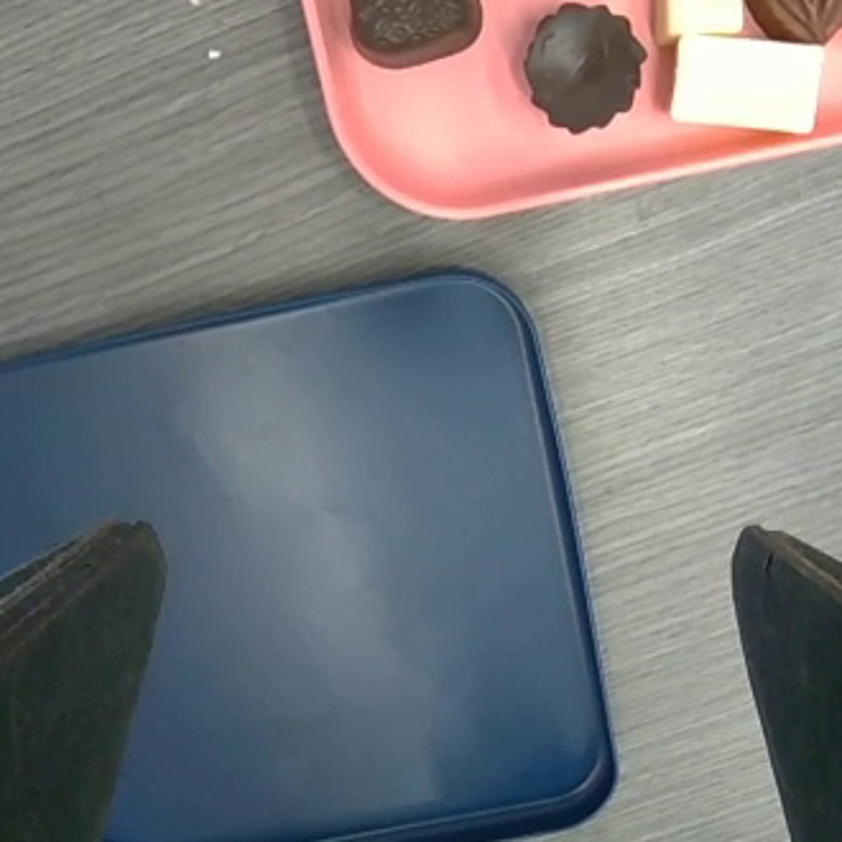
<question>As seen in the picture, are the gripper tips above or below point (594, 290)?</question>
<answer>The gripper tips appear below point (594, 290) in the picture.</answer>
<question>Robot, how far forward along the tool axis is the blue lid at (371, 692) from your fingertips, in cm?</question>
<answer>Something like 5.5 cm.</answer>
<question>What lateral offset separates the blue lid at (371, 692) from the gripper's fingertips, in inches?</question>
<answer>1.0 in to the left to line up with the blue lid at (371, 692).</answer>
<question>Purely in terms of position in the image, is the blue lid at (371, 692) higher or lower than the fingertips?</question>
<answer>In the image, the blue lid at (371, 692) appears lower than the fingertips.</answer>
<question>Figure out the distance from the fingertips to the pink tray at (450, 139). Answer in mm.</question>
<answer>Something like 148 mm.</answer>
